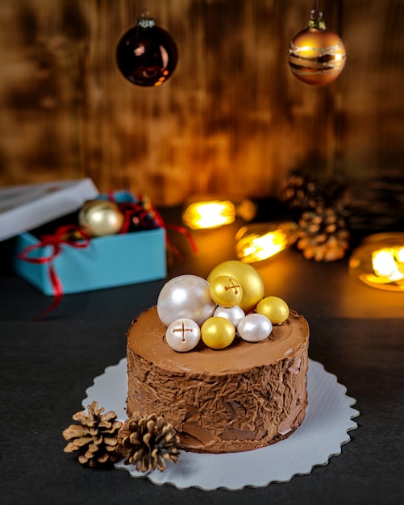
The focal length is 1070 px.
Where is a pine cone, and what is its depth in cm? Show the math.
Pixel: (314, 193)
Edges: (282, 189), (346, 197)
Size in the image = sqrt((346 - 282)^2 + (197 - 189)^2) = 64 px
Real size ≈ 8.2 cm
Depth = focal length * real size / size in the image = 1070 * 8.2 / 64 = 137.1 cm
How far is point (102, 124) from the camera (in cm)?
149.0
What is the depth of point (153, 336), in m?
0.972
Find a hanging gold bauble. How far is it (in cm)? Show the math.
Pixel: (316, 53)
Edges: (316, 10), (316, 85)
Size in the image = 85 - 10 = 75 px
Real size ≈ 7.4 cm
Depth = focal length * real size / size in the image = 1070 * 7.4 / 75 = 105.6 cm
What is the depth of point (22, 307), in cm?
120.4
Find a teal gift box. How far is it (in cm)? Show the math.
Pixel: (93, 257)
Edges: (12, 264), (164, 251)
Size in the image = sqrt((164 - 12)^2 + (264 - 251)^2) = 153 px
Real size ≈ 17.7 cm
Depth = focal length * real size / size in the image = 1070 * 17.7 / 153 = 123.8 cm
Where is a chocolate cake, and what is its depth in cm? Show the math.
Pixel: (221, 386)
Edges: (129, 377), (306, 394)
Size in the image = sqrt((306 - 129)^2 + (394 - 377)^2) = 178 px
Real size ≈ 15.6 cm
Depth = focal length * real size / size in the image = 1070 * 15.6 / 178 = 93.8 cm
